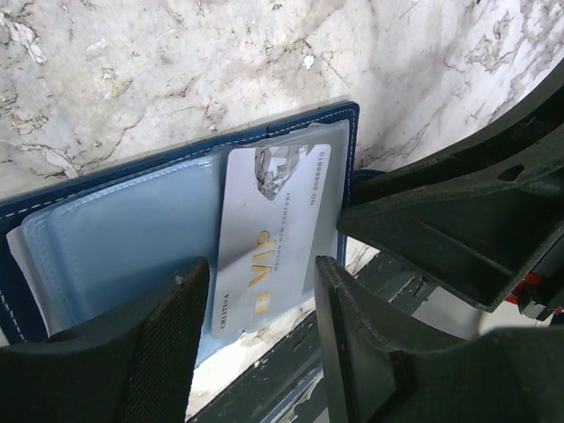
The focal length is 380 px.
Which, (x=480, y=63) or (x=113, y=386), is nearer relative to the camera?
(x=113, y=386)

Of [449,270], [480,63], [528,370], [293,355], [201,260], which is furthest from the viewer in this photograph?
[480,63]

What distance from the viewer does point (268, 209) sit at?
158mm

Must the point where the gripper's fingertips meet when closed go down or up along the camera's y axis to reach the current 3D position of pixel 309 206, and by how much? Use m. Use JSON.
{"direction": "up", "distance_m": 0.023}

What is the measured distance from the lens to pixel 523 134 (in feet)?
0.559

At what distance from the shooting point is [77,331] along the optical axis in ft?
0.248

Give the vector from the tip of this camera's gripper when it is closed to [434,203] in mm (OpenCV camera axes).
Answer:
(76, -24, 21)

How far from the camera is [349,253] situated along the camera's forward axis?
24.8cm

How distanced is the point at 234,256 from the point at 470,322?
0.592 meters

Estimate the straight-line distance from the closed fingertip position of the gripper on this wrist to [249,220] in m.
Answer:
0.018

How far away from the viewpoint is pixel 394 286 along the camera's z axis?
1.065 ft

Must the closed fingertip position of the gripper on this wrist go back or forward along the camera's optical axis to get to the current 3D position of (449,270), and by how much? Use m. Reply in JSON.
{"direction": "forward", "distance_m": 0.034}

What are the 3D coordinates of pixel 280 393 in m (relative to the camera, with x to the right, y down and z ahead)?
(-0.001, 0.123, 0.255)

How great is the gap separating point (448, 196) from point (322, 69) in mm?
77

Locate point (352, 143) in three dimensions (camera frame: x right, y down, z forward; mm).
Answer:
(35, -34, 190)

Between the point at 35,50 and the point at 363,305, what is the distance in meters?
0.101

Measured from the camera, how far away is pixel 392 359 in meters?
0.051

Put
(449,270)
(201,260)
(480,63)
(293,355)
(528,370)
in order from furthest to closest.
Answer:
(480,63) > (293,355) > (449,270) > (201,260) > (528,370)

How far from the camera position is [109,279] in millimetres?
121

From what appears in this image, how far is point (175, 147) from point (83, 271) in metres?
0.049

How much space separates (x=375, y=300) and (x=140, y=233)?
0.077m

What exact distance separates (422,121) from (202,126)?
0.557 feet

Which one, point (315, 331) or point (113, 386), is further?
point (315, 331)

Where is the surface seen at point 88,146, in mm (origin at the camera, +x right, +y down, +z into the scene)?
(-56, -19, 109)

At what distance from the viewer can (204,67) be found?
0.126 m

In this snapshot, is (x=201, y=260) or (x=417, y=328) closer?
(x=417, y=328)

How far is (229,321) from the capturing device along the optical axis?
6.63 inches
